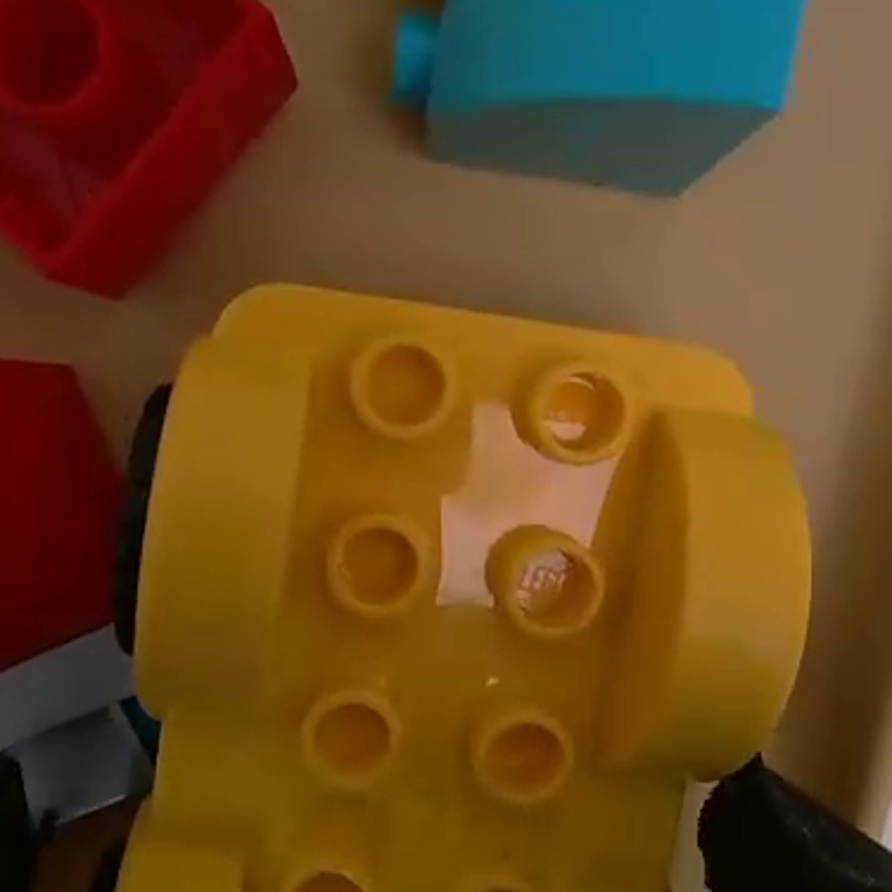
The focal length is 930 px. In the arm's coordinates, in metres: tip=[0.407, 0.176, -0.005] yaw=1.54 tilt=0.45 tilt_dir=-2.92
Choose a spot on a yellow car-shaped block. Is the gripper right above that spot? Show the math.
Yellow car-shaped block: pixel (454, 634)
Going straight down, the gripper lands at: (361, 812)
Offset right in the picture ≈ 0.009 m
Offset up in the picture ≈ 0.021 m
Picture right, in the arm's axes = (cos(yaw), sin(yaw)) = (cos(1.54), sin(1.54)) = (0.031, 1.000)
Picture up, in the arm's axes = (-sin(yaw), cos(yaw)) = (-1.000, 0.031)
Move = offset right × picture right + offset up × picture up = 0.009 × (0.031, 1.000) + 0.021 × (-1.000, 0.031) = (-0.021, 0.010) m
Target = tip + move = (0.407, 0.176) + (-0.021, 0.010) = (0.386, 0.186) m
Distance to move = √((-0.021)² + 0.010²) = 0.023 m
Lined up (within 0.02 m)? 0.023 ≥ 0.02, so no
